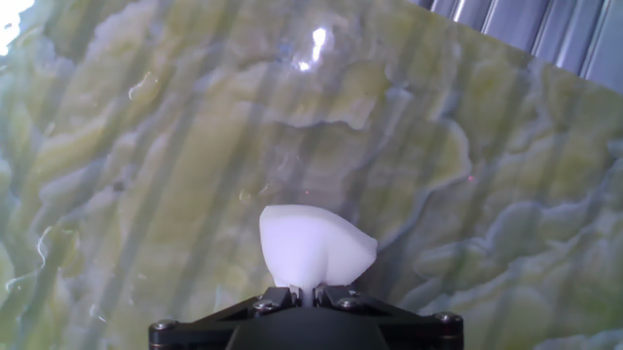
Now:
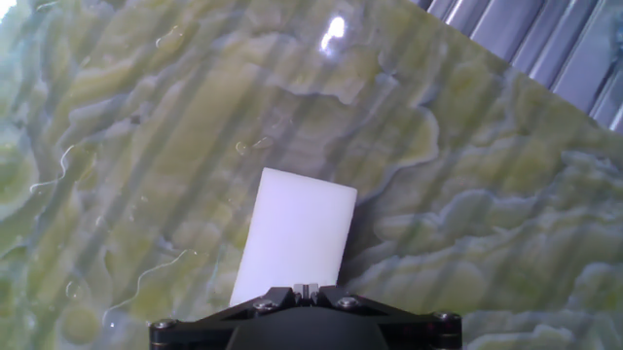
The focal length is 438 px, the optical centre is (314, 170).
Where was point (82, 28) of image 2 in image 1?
[41, 91]
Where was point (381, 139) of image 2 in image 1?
[403, 162]
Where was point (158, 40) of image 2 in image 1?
[130, 91]
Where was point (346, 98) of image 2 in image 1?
[356, 122]
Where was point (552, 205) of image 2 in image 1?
[608, 206]
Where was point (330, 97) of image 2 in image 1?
[338, 124]
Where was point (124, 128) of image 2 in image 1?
[106, 198]
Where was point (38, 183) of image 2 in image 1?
[14, 278]
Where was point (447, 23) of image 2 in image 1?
[455, 20]
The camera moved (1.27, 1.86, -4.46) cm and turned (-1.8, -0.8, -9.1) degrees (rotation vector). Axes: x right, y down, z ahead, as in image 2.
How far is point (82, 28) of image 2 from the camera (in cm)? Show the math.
Same point in image 1: (41, 91)
Lens distortion: small
Corrected for the turn = (41, 91) rotated by (1.8, 0.8, 9.1) degrees = (64, 36)
Shift in x = 64 - 82 = -18 px
Pixels from centre = 64 - 314 = -250 px
Depth = (focal length · move right - pixels from centre · move ahead) / shift = (438 · 1.27 - (-250) · (-4.46)) / (-18) = (556.26 - 1115) / (-18) = -558.74 / (-18) = 31.0 cm
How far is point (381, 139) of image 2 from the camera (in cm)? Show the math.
Same point in image 1: (403, 162)
Lens distortion: small
Corrected for the turn = (403, 162) rotated by (1.8, 0.8, 9.1) degrees = (411, 163)
Shift in x = 411 - 381 = 30 px
Pixels from centre = 411 - 314 = 97 px
Depth = (focal length · move right - pixels from centre · move ahead) / shift = (438 · 1.27 - 97 · (-4.46)) / 30 = (556.26 - (-432.62)) / 30 = 988.88 / 30 = 33.0 cm
